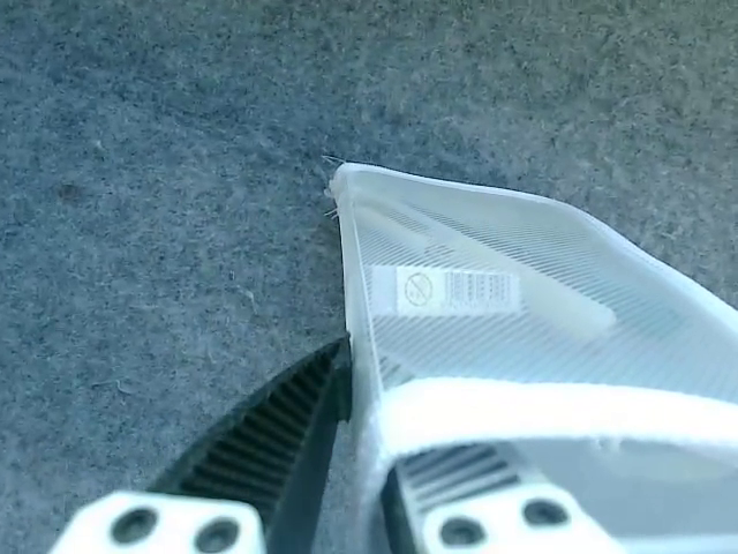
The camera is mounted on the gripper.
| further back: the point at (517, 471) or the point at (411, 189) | the point at (411, 189) |
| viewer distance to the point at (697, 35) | 295 mm |
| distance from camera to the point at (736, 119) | 295 mm |
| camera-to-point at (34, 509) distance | 263 mm |
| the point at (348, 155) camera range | 282 mm |
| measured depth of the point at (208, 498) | 83 mm |
